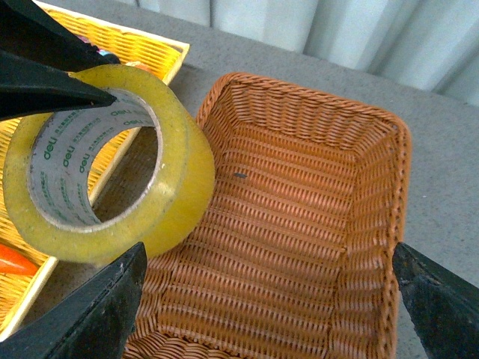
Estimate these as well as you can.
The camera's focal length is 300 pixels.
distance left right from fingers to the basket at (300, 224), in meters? About 0.061m to the right.
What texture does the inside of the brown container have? It has a woven-looking texture with rows of fine ridges.
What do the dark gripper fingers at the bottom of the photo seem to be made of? They seem to be made of black plastic.
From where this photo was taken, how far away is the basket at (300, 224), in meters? It's 0.344m away.
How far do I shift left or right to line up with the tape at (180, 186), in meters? 0.037m to the left.
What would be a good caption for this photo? A gripper holds a roll of yellow tape beside a brown basket on a grey surface.
